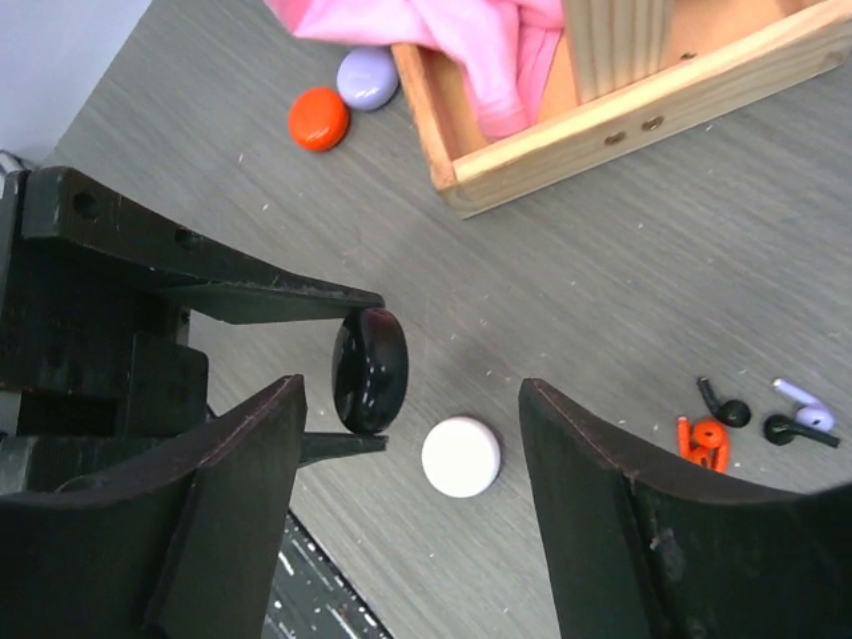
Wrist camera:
What is the lateral distance, with direction, from the gripper tips to the black earbud near (735, 413)? Give it in centimeters.
Right by 17.2 cm.

Give me the side offset to the small purple case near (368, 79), measured from the fingertips. Give it in centimeters.
Left by 3.5 cm.

How far is the black earbud near (735, 413) in front of your fingers, counting only the gripper's forward direction? Give it in centimeters.
6.1 cm.

What's the approach-axis offset to the small purple case from the fingertips? Give it in centimeters.
30.3 cm.

